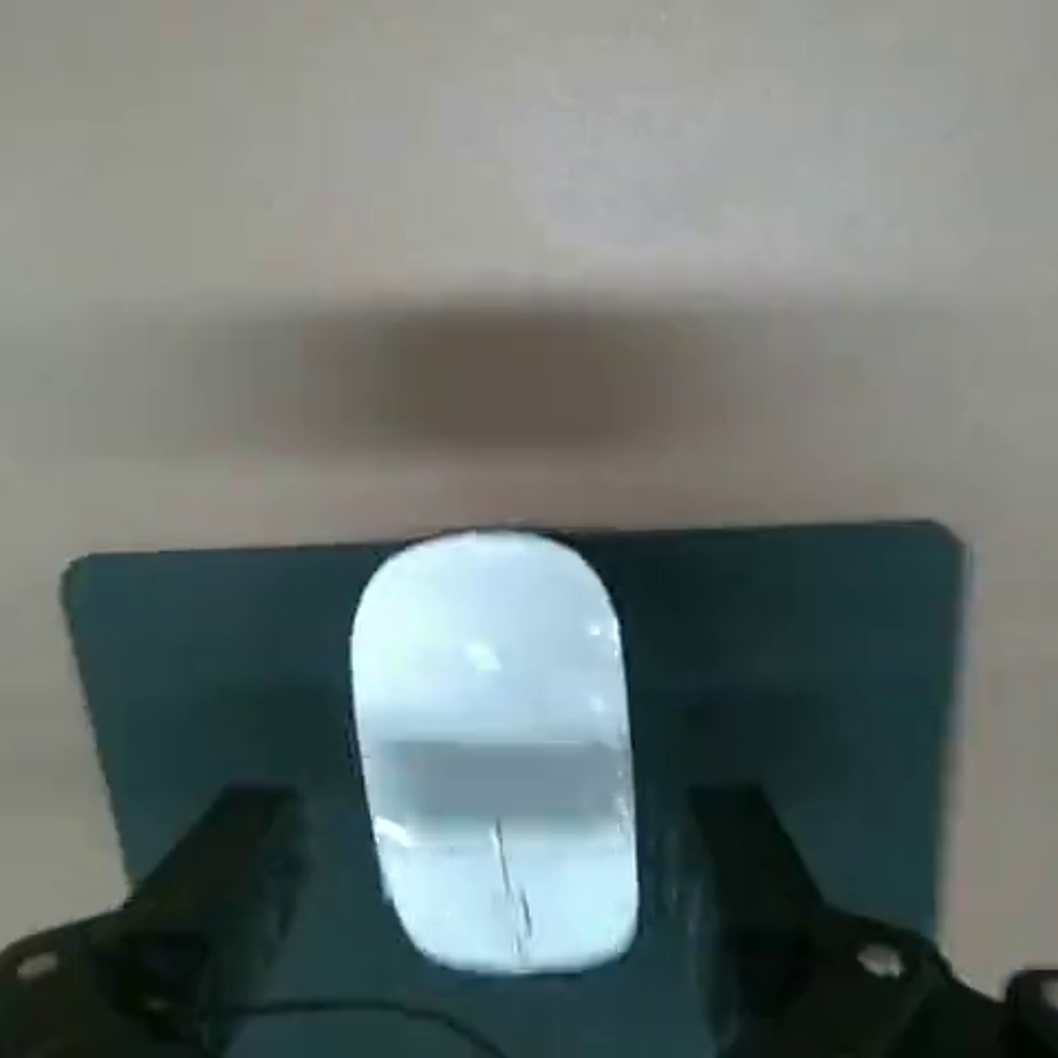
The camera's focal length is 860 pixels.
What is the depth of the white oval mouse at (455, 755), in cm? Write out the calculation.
Actual span ≈ 5.7 cm
Endpoints: (361, 762), (630, 744)
Span in the image = √((630 − 361)² + (762 − 744)²) = 270 px
Depth = focal length × actual span ÷ span in the image = 860 × 5.7 ÷ 270 = 18.2 cm
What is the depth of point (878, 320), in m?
0.17
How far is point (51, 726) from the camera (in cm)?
21.2
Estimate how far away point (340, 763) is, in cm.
20.9
